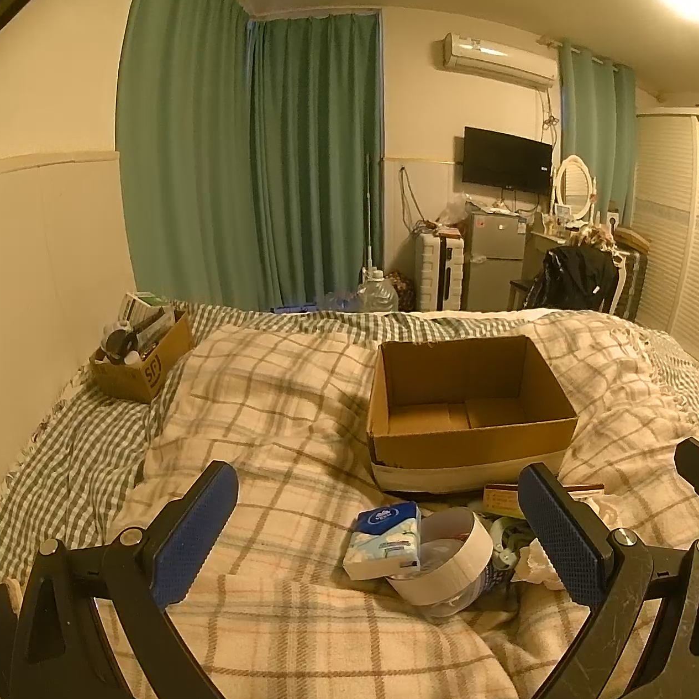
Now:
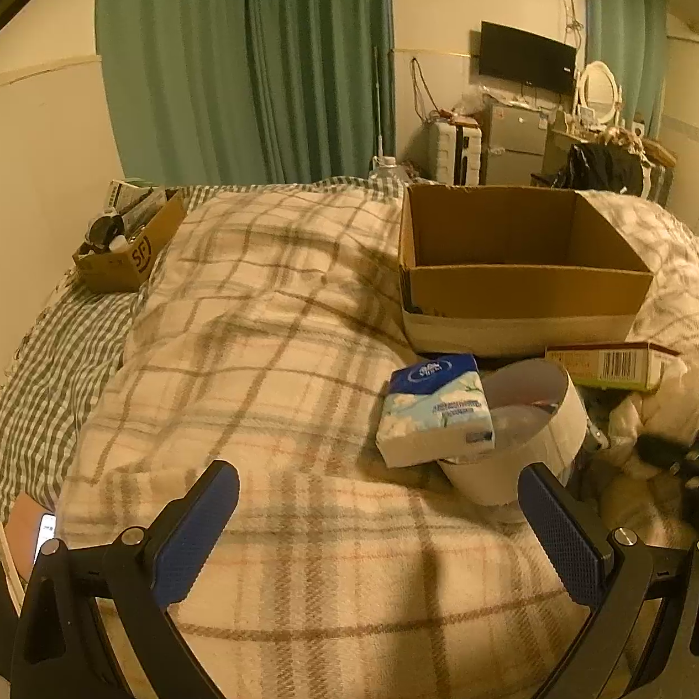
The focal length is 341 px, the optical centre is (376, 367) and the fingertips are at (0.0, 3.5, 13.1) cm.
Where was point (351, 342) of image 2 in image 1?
[330, 488]
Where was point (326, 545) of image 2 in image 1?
[310, 624]
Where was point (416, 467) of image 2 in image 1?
[370, 580]
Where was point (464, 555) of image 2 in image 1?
[400, 635]
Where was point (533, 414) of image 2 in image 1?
[451, 546]
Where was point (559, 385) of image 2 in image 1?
[470, 527]
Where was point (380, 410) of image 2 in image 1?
[348, 542]
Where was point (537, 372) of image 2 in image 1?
[457, 517]
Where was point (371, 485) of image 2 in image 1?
[339, 590]
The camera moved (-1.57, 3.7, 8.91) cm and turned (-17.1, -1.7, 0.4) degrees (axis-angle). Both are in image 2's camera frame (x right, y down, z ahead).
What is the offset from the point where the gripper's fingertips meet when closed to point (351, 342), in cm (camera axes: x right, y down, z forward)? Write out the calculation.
Same point in image 1: (330, 488)
Lens distortion: too large to triangulate
Depth by eye ≈ 24.2 cm
Right of the camera = (x − centre x) × depth / focal length = (351 − 376) × 24.2 / 341 = -1.8 cm
Down from the camera = (y − centre y) × depth / focal length = (342 − 367) × 24.2 / 341 = -1.8 cm
Offset = (right, down, depth) − fingertips = (-1.8, -1.8, 24.2) − (0.0, 3.5, 13.1) = (-1.8, -5.3, 11.1) cm
Would the fingertips close on that exact spot? no
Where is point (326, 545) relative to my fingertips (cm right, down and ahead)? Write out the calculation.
Same point in image 1: (310, 624)
Lens distortion: too large to triangulate
Depth by eye ≈ 11.9 cm
Right of the camera ≈ -1.9 cm
Down from the camera ≈ 6.9 cm
Offset = (right, down, depth) − fingertips = (-1.9, 6.9, 11.9) − (0.0, 3.5, 13.1) = (-1.9, 3.4, -1.2) cm
Would the fingertips close on that exact spot? no
